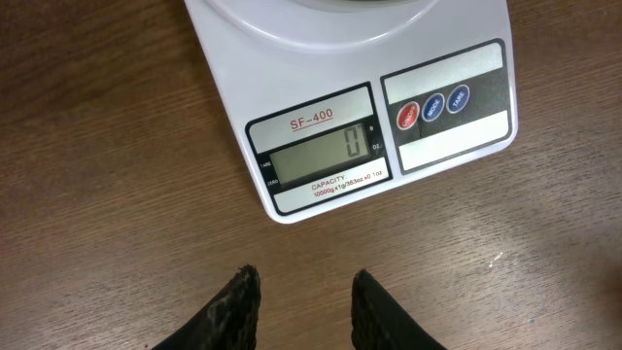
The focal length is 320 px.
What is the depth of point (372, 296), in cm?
7.6
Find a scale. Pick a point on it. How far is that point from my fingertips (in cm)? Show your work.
Where the fingertips would meet: pixel (308, 287), depth: about 9.5 cm
Scale: pixel (365, 84), depth: about 16.2 cm
Ahead = object depth - fingertip depth = 16.2 - 9.5 = 6.7 cm
Right of the fingertips: about 2.9 cm
Down from the fingertips: about -8.1 cm
Distance = sqrt(ahead^2 + right^2 + down^2) = sqrt(6.7^2 + 2.9^2 + (-8.1)^2) = 10.9 cm
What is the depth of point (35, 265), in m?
0.19
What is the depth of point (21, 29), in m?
0.16
